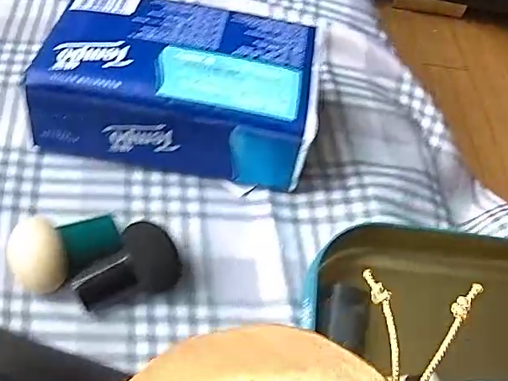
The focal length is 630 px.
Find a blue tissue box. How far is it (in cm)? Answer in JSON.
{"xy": [149, 82], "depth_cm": 31.5}
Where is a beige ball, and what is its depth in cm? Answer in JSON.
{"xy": [37, 260], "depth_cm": 29.0}
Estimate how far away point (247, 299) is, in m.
0.328
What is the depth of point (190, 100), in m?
0.314
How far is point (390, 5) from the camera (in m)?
1.134
